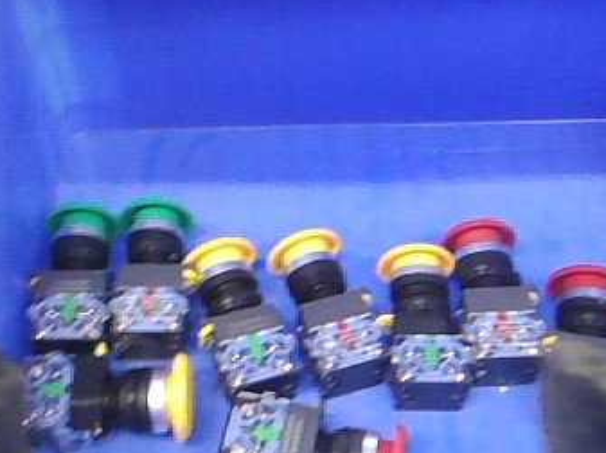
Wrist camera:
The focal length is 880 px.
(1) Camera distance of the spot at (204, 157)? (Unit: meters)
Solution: 0.511m.
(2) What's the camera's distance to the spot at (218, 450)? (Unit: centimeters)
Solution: 39.6cm.
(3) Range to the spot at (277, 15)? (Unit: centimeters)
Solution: 46.1cm.
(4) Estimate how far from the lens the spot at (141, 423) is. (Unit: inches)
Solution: 15.2in.
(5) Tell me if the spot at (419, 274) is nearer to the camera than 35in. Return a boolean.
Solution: True
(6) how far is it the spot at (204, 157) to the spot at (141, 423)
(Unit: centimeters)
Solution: 17.9cm.
